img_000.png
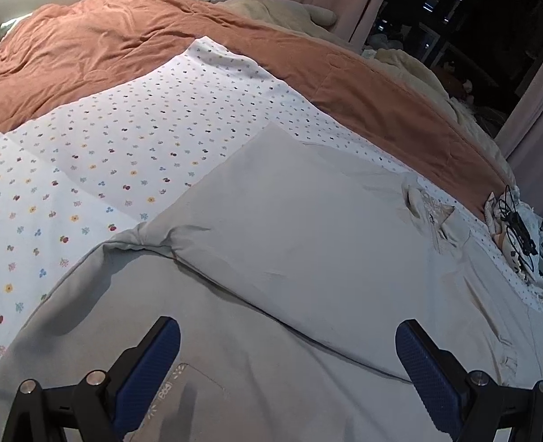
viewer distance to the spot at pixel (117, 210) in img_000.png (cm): 22.2
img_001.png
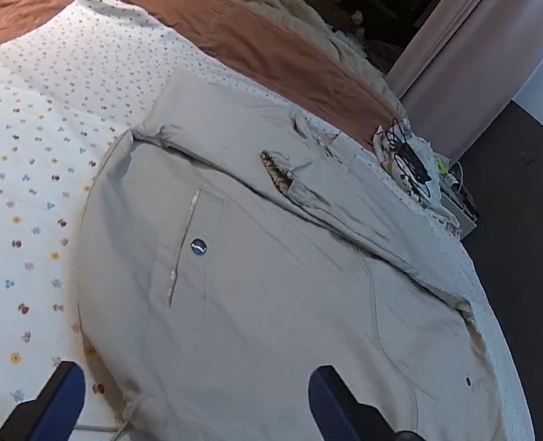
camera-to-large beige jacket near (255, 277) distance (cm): 31.9
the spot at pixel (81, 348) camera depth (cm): 18.8
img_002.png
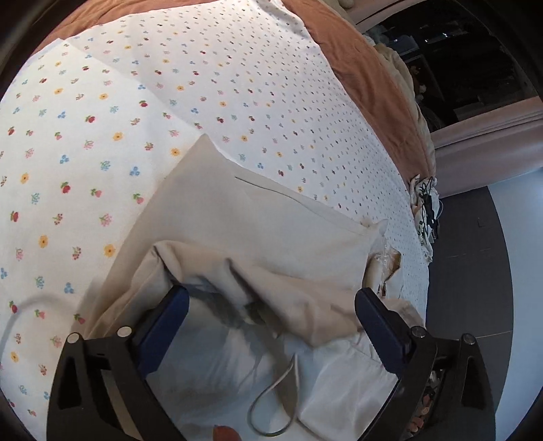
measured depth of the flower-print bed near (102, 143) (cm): 9.9
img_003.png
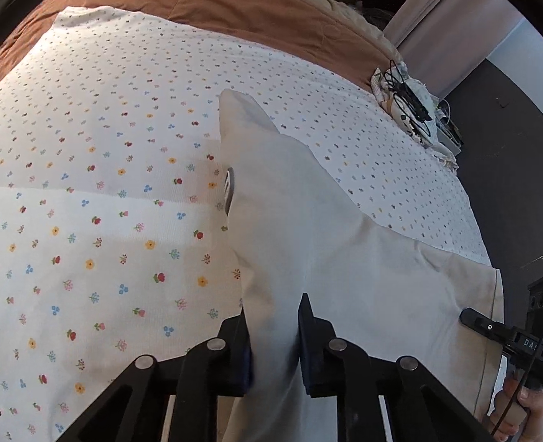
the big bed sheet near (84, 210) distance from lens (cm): 14.4
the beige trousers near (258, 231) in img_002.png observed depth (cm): 15.8
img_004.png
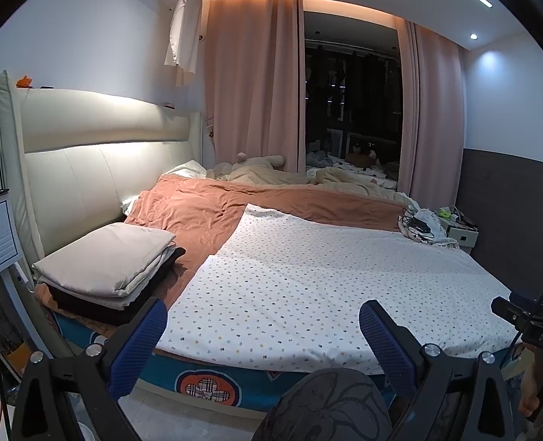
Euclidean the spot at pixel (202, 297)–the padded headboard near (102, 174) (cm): 76.9
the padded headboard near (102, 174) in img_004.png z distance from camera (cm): 84.6
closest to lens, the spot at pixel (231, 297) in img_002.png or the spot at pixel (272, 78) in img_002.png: spot at pixel (231, 297) in img_002.png
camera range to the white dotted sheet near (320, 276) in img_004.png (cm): 69.6
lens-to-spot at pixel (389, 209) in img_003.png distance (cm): 30.2
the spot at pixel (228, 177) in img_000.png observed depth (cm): 29.1
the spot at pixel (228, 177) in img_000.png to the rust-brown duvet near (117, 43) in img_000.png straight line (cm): 47.5
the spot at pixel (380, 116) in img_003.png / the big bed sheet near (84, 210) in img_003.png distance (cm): 59.1
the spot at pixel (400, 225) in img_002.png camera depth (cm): 49.0
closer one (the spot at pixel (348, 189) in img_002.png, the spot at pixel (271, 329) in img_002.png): spot at pixel (271, 329) in img_002.png
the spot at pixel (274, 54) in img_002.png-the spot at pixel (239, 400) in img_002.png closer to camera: spot at pixel (239, 400) in img_002.png
